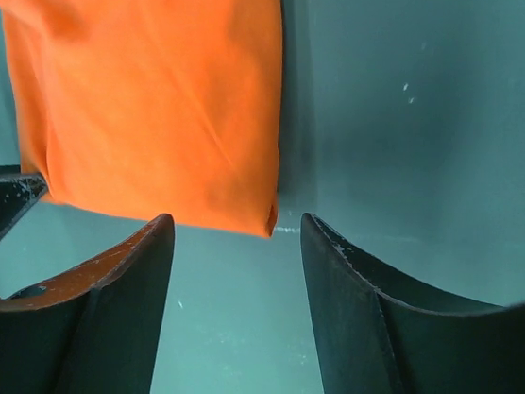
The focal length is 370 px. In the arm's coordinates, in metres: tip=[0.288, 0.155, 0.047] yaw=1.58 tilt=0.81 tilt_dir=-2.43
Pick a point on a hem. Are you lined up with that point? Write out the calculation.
Hem: pixel (152, 82)
Where the gripper would land, going straight down: (253, 211)
Offset right in the picture ≈ -0.045 m
Offset up in the picture ≈ 0.052 m
Picture right, in the arm's axes = (cos(yaw), sin(yaw)) = (cos(1.58), sin(1.58)) = (-0.009, 1.000)
Picture up, in the arm's axes = (-sin(yaw), cos(yaw)) = (-1.000, -0.009)
Move = offset right · picture right + offset up · picture up = -0.045 · (-0.009, 1.000) + 0.052 · (-1.000, -0.009) = (-0.052, -0.045) m
New position = tip + move = (0.288, 0.155) + (-0.052, -0.045) = (0.236, 0.110) m
Length of the move = √((-0.052)² + (-0.045)²) = 0.069 m
Lined up (within 0.02 m)? 0.069 ≥ 0.02, so no
